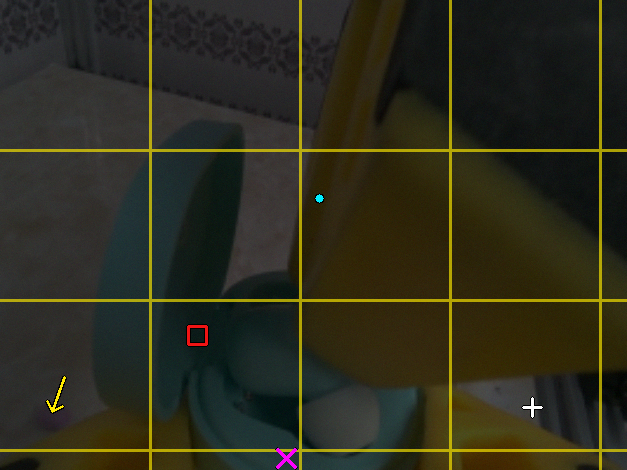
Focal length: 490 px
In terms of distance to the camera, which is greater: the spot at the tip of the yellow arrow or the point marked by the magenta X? the spot at the tip of the yellow arrow
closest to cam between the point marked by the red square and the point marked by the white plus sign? the point marked by the red square
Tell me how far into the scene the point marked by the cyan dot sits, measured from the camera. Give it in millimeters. 96 millimetres
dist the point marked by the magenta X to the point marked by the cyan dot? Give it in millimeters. 47 millimetres
